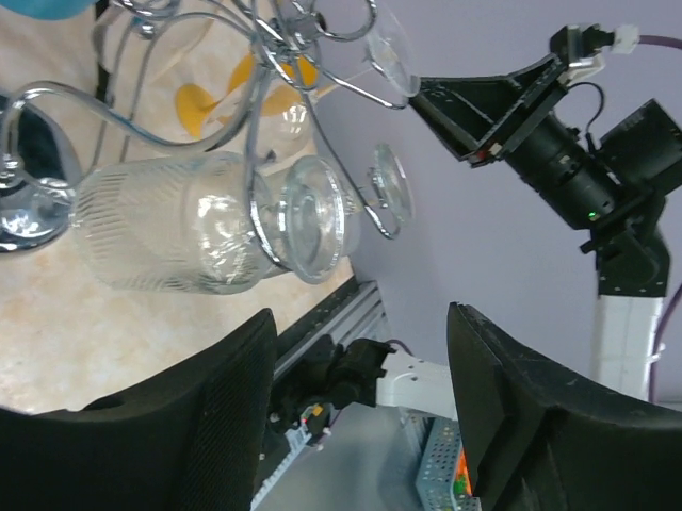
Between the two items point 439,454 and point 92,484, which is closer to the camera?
point 92,484

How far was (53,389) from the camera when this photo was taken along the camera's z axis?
42.3cm

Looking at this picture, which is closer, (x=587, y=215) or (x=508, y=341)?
(x=508, y=341)

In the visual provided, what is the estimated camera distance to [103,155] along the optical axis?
497 mm

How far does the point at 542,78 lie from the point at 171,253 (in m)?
0.327

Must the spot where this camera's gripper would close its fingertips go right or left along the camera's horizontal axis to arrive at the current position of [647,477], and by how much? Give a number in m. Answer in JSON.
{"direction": "right", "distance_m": 0.024}

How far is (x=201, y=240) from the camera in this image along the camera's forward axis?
0.186 meters

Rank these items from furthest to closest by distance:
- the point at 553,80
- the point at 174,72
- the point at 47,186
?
the point at 174,72, the point at 47,186, the point at 553,80

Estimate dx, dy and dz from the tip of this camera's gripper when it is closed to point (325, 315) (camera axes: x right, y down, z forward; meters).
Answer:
(-0.034, 0.085, 0.650)

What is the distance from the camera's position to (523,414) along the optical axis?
0.075 meters

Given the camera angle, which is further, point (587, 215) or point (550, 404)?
point (587, 215)

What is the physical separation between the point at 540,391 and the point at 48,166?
18.63 inches

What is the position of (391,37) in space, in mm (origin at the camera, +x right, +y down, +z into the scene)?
(37, -158, 332)

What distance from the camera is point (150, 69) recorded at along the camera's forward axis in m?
0.562

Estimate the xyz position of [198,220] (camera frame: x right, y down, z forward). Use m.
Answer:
(-0.056, -0.014, 0.185)

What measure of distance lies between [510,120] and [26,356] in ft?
1.504

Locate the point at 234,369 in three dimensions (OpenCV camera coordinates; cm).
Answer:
(-2.2, 2.4, 9.6)

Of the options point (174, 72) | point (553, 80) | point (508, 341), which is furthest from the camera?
point (174, 72)

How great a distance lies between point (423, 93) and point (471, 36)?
435 mm

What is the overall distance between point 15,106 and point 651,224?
0.525 metres

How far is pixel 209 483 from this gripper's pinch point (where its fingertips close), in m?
0.078

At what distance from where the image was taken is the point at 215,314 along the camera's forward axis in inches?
23.44

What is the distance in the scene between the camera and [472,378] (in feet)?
0.359

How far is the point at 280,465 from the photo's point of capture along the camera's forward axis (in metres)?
0.644

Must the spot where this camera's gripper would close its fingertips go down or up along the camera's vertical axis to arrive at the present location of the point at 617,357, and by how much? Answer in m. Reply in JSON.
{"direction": "down", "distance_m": 0.082}

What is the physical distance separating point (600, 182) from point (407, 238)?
53.9 cm

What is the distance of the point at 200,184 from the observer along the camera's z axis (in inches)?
7.39
